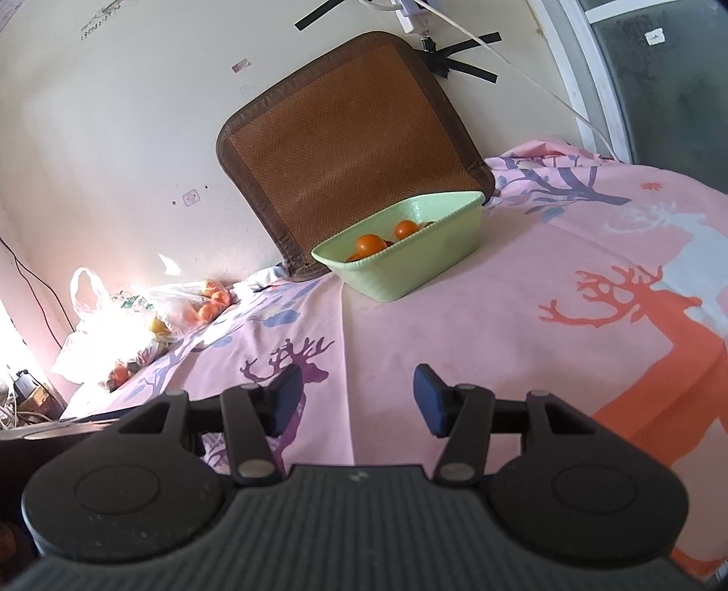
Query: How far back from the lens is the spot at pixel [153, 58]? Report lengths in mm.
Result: Approximately 441 millimetres.
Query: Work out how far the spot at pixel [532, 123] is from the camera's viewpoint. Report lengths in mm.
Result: Approximately 508 millimetres.
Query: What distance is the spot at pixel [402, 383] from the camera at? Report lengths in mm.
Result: Approximately 214 millimetres.
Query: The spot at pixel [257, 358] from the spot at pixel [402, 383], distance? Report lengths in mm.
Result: Approximately 180 millimetres.
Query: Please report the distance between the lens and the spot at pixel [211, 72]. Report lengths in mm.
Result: Approximately 467 millimetres.
